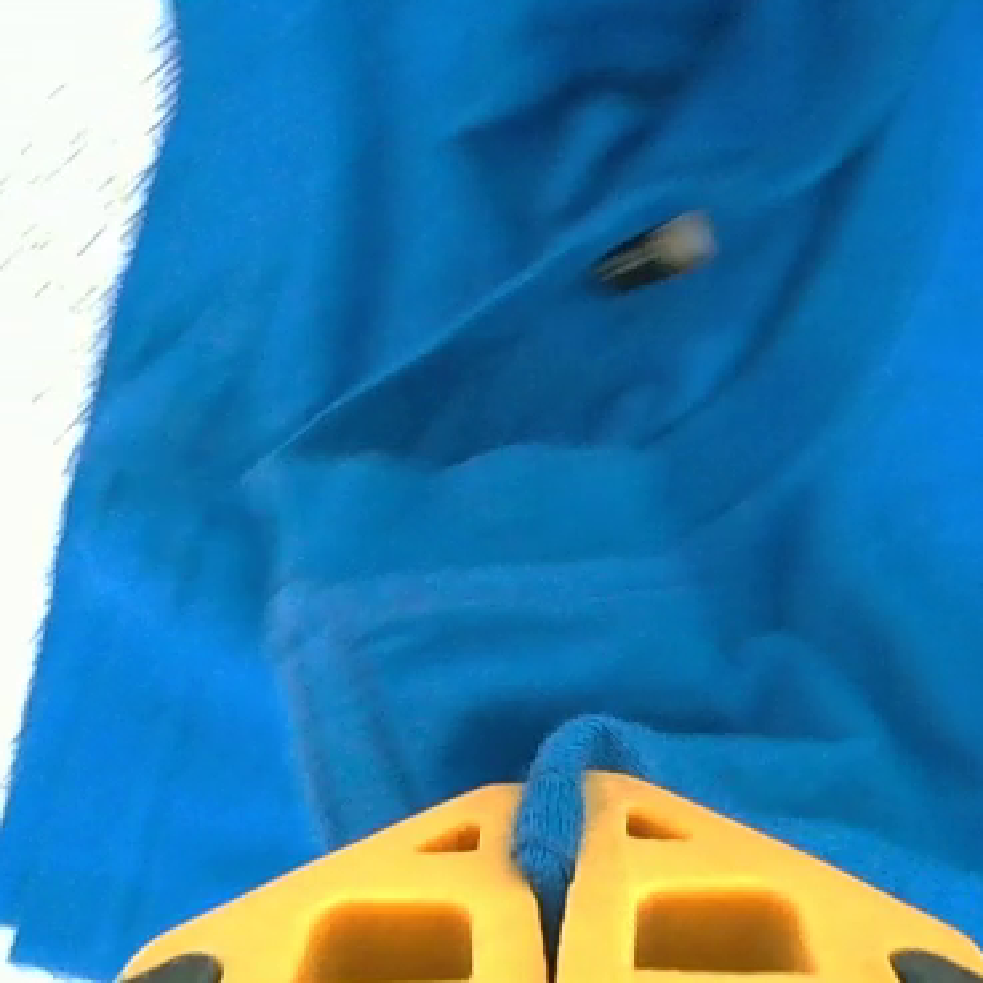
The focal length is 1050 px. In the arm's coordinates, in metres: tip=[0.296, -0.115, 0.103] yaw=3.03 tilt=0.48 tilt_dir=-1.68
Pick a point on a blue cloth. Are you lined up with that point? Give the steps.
Blue cloth: at (912, 531)
Going straight down, the gripper lands at: (554, 688)
Offset right in the picture ~ 0.060 m
Offset up in the picture ~ 0.022 m
Picture right, in the arm's axes = (cos(yaw), sin(yaw)) = (cos(3.03), sin(3.03)) = (-0.994, 0.111)
Picture up, in the arm's axes = (-sin(yaw), cos(yaw)) = (-0.111, -0.994)
Move = offset right * picture right + offset up * picture up = 0.060 * (-0.994, 0.111) + 0.022 * (-0.111, -0.994) = (-0.062, -0.015) m
New position = tip + move = (0.296, -0.115) + (-0.062, -0.015) = (0.234, -0.130) m
Length of the move = sqrt((-0.062)**2 + (-0.015)**2) = 0.064 m
Lined up (within 0.02 m)? 0.064 >= 0.02, so no
